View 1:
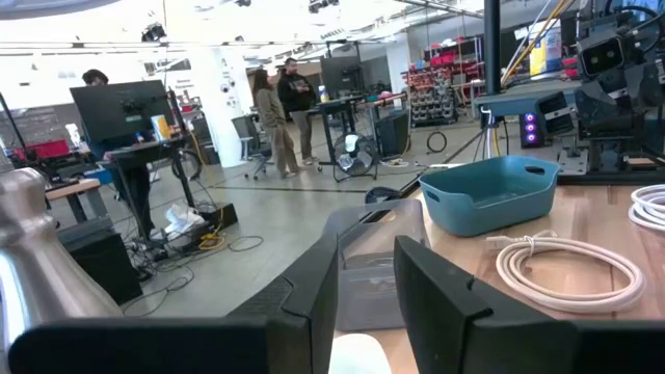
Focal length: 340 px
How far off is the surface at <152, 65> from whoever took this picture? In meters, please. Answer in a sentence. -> The depth is 4.30 m.
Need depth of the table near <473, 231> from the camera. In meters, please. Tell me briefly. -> 0.45 m.
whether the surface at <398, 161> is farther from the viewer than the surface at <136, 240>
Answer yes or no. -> yes
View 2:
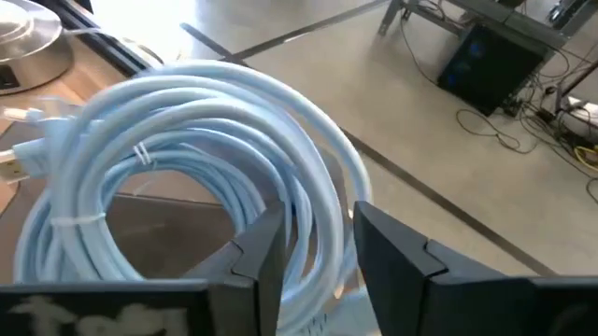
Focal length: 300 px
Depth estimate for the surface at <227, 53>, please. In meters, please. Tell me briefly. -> Maybe 1.94 m.
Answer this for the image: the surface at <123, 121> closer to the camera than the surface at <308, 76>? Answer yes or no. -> yes
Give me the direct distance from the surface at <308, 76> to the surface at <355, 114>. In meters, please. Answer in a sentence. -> The distance is about 0.41 m.
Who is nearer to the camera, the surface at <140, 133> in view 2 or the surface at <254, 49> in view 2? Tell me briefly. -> The surface at <140, 133> in view 2, it seems.
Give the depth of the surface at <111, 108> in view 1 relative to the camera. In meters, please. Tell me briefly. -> Looks like 2.46 m.
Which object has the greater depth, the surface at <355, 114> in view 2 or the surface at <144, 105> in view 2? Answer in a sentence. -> I'd go with the surface at <355, 114> in view 2.
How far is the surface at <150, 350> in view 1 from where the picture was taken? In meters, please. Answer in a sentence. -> It's 0.04 m away.
